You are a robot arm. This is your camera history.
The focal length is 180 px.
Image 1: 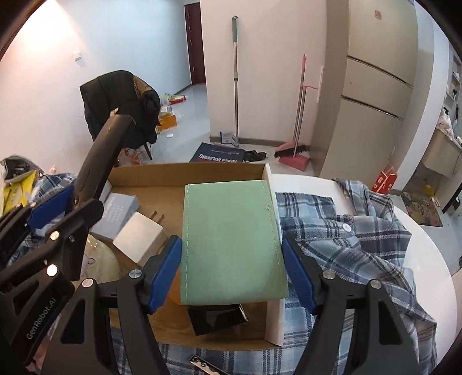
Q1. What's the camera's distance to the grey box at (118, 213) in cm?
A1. 18.3 cm

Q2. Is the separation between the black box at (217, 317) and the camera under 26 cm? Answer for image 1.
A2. yes

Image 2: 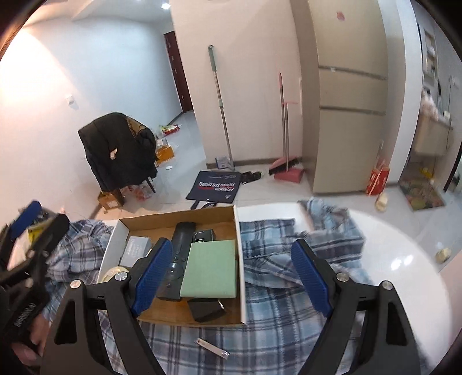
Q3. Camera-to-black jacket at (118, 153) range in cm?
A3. 116.2 cm

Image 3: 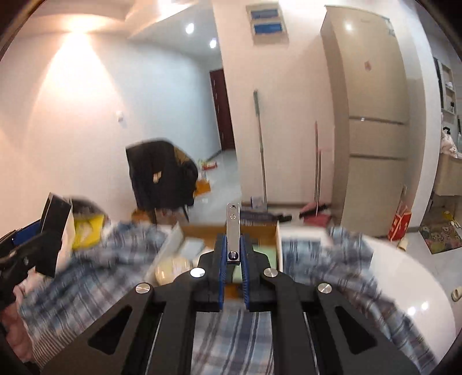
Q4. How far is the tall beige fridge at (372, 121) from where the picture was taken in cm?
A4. 77.4 cm

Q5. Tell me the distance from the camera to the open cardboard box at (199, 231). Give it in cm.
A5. 41.5 cm

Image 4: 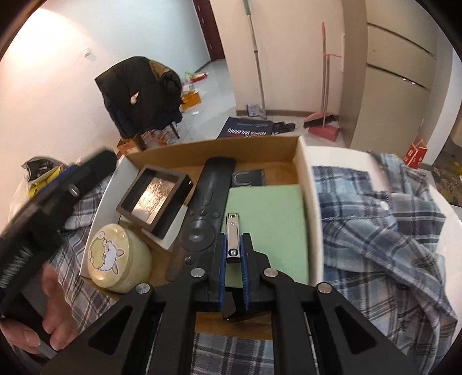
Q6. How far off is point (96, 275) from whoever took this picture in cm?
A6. 12.3 cm

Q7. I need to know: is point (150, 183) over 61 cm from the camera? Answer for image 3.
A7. yes

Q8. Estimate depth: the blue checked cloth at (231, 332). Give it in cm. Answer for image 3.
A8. 20.9 cm

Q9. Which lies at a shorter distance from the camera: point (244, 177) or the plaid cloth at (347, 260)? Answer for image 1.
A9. the plaid cloth at (347, 260)

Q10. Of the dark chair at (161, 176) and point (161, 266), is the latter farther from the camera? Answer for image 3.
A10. no

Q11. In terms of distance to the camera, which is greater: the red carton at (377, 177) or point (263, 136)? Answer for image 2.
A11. point (263, 136)

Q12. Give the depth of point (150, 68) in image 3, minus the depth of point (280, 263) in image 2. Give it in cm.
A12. 172.7 cm

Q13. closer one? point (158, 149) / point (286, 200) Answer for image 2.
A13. point (286, 200)

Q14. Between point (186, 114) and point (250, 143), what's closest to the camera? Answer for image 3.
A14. point (250, 143)

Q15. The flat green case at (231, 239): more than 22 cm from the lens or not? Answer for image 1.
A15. no

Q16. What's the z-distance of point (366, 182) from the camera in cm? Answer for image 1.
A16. 108.6 cm

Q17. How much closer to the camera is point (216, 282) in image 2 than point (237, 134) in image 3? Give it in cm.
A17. 140.5 cm

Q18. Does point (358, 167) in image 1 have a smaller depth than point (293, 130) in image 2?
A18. yes

